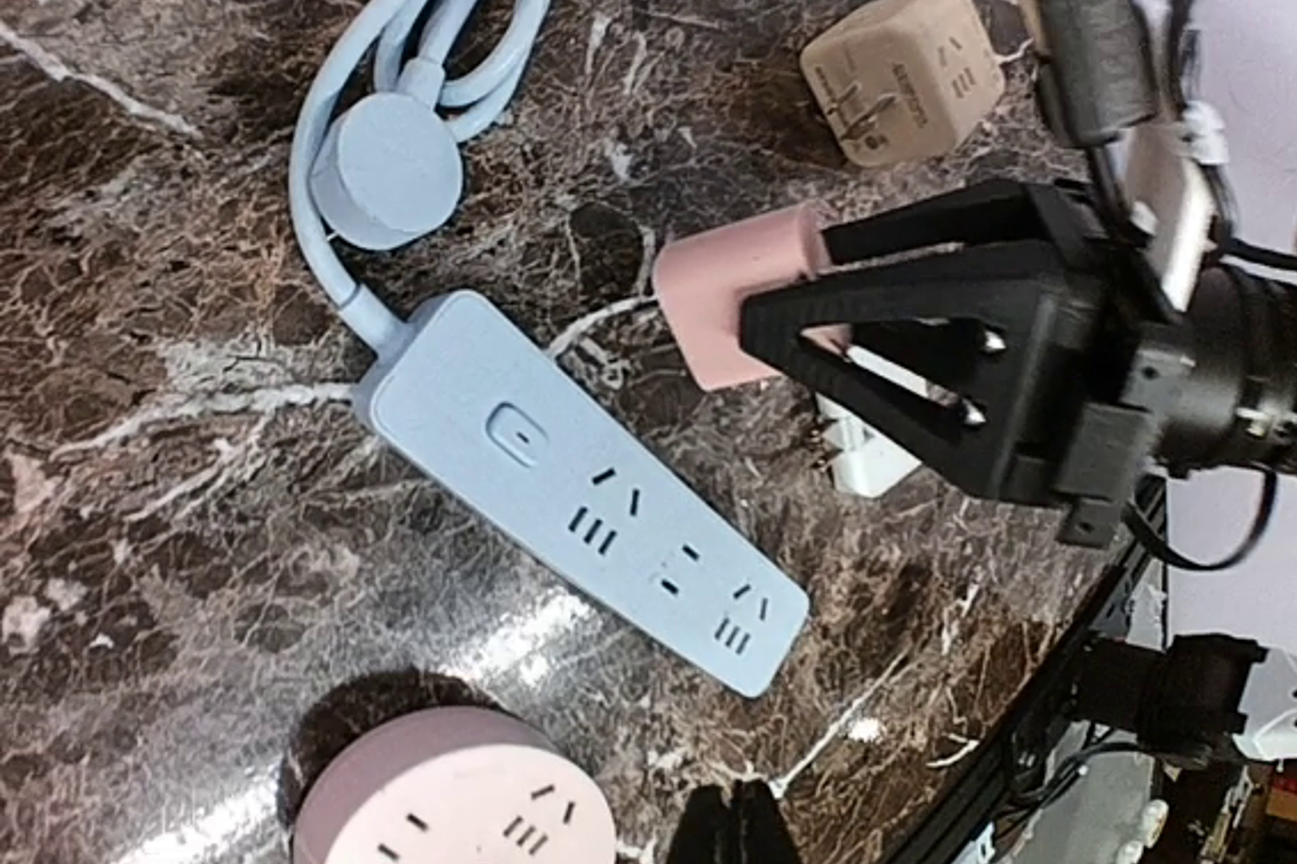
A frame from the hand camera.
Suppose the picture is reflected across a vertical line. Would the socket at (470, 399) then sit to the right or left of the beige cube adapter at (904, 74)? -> right
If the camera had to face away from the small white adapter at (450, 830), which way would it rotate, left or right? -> right
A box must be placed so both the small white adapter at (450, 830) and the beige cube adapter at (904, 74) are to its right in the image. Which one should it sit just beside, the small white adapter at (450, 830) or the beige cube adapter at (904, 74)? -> the small white adapter
